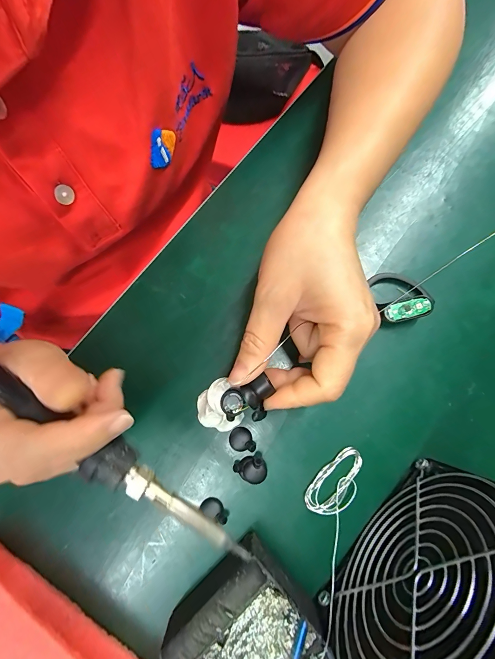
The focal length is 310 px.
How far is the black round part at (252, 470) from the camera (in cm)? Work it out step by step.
Opposite edges: (234, 472), (263, 458)
Real size ≈ 2.2 cm
Size in pixels = sqrt((263 - 234)^2 + (472 - 458)^2) = 32 px
Distance from the camera = focal length * real size / size in pixels = 310 * 2.2 / 32 = 21.3 cm
